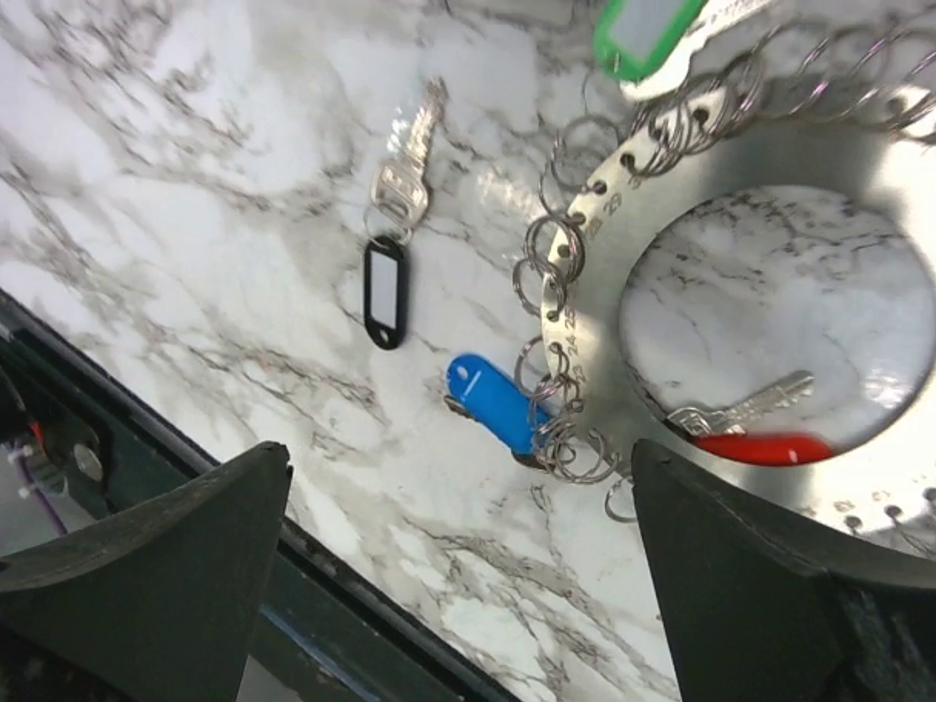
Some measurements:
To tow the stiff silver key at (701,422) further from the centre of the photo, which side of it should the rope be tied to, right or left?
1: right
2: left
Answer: 1: right
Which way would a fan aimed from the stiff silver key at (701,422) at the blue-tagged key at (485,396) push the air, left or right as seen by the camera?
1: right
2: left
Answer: 2: left
